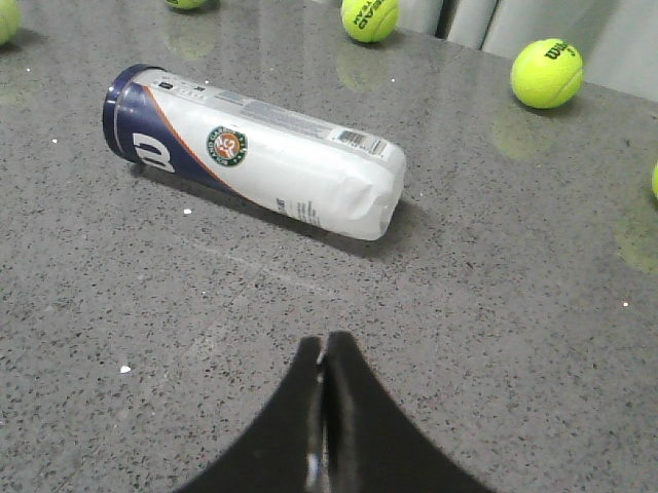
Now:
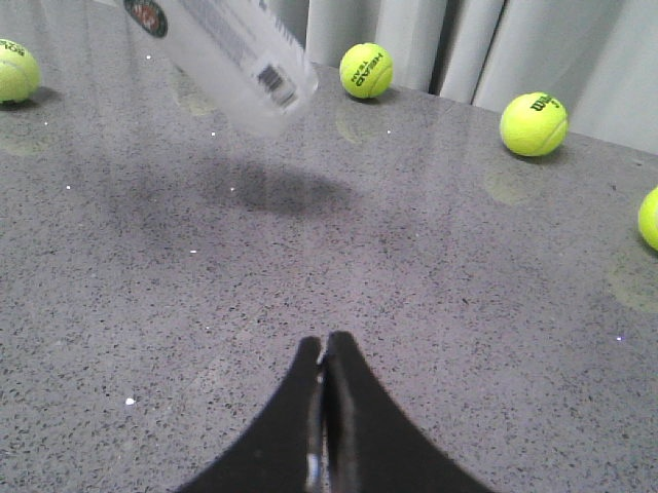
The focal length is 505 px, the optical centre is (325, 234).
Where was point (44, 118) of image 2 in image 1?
[26, 64]
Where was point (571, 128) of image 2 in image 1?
[586, 78]
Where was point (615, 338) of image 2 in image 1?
[622, 303]
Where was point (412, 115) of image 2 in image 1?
[418, 62]
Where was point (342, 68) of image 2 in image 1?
[344, 8]
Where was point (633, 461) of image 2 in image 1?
[636, 430]
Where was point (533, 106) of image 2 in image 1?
[547, 54]
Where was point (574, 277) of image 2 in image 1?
[582, 239]
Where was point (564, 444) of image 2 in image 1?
[567, 412]
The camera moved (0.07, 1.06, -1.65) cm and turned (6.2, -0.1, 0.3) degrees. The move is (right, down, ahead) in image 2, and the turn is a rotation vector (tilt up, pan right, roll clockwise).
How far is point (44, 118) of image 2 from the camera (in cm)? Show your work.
In image 1: (26, 64)
Lens distortion: small
Corrected for the turn = (26, 64) rotated by (-6.2, 0.1, -0.3) degrees = (35, 125)
Disparity in x = 35 - 44 = -9 px, too small to triangulate
Estimated depth ≈ 53.4 cm
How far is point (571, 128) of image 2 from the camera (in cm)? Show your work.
In image 1: (586, 78)
Lens distortion: small
Corrected for the turn = (586, 78) rotated by (-6.2, 0.1, -0.3) degrees = (579, 135)
Disparity in x = 579 - 571 = 8 px, too small to triangulate
Estimated depth ≈ 66.5 cm
